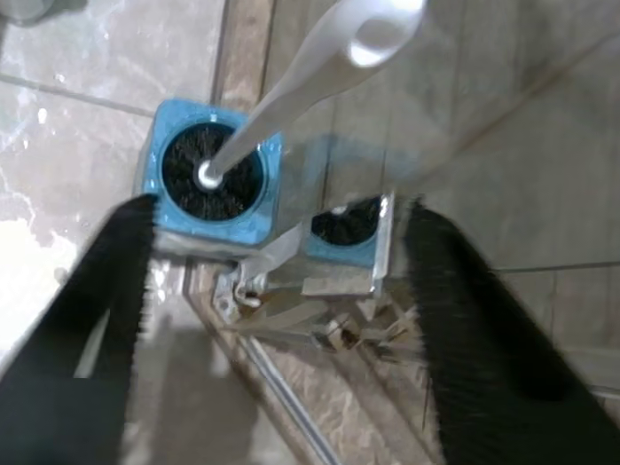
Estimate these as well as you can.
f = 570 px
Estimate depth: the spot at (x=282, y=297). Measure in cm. approx. 40.9 cm
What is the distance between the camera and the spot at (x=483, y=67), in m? approx. 0.751 m
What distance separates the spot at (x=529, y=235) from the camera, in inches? approx. 29.4 in
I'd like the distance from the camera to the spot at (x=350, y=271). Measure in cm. approx. 31.4 cm
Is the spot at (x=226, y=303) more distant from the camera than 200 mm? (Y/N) Y
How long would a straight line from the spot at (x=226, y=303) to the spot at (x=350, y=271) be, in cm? approx. 25.4 cm
